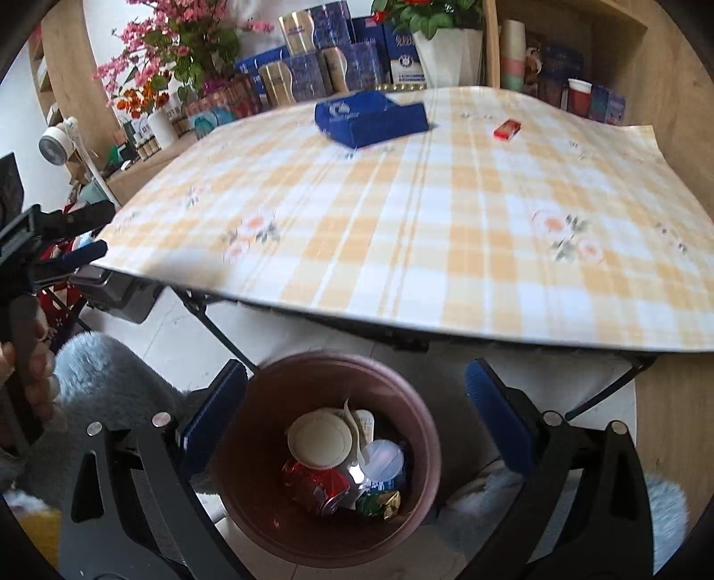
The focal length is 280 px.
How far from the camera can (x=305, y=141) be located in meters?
0.365

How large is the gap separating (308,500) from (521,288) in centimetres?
38.6

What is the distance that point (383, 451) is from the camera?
337mm

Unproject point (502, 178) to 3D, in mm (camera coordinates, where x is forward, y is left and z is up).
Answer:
(230, -143, 106)

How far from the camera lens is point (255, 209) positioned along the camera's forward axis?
0.262m

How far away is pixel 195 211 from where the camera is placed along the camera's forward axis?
11.58 inches

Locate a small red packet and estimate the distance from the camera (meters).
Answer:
(507,129), 0.300 meters

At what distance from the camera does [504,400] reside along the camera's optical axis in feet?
0.244

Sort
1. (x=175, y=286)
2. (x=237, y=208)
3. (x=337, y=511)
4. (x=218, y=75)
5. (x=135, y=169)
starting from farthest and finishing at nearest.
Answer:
(x=135, y=169) → (x=218, y=75) → (x=337, y=511) → (x=237, y=208) → (x=175, y=286)

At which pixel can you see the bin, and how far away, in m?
(268, 393), 0.330 m

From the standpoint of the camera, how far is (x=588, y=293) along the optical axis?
13.8 centimetres

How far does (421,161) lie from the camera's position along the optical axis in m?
0.267

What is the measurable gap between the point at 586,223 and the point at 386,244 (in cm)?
18.6

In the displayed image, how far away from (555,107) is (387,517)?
824mm

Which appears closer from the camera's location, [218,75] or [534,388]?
[534,388]

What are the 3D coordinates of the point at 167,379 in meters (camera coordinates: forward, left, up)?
(0.708, 0.624, -0.306)

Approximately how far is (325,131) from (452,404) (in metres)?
0.599

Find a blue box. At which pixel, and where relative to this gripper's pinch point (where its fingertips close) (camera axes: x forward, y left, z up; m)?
(373,116), offset (0.160, -0.018, 0.244)

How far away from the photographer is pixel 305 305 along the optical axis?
0.173 metres

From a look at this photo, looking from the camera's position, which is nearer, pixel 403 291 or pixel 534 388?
pixel 403 291
